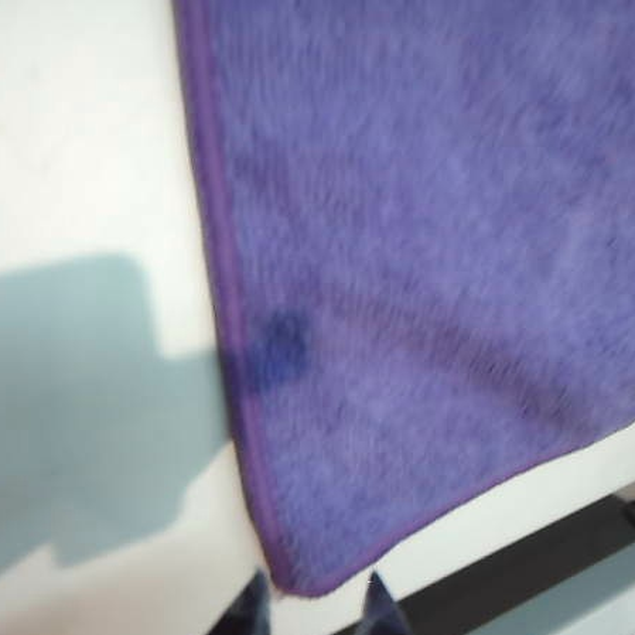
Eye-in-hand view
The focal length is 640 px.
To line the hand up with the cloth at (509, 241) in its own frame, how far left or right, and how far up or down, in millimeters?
Shift 42 mm right and 22 mm up.
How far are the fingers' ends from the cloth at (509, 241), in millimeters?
104 mm from the fingertips.
